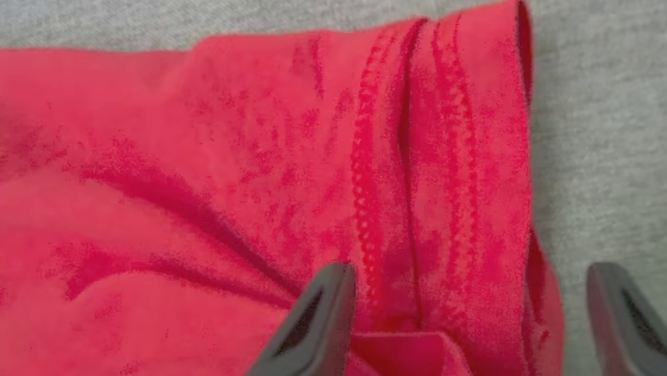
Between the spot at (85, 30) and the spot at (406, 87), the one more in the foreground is the spot at (406, 87).
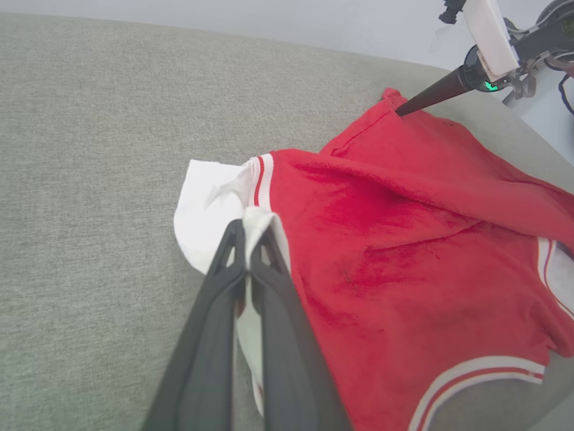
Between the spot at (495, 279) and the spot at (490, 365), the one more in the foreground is the spot at (490, 365).
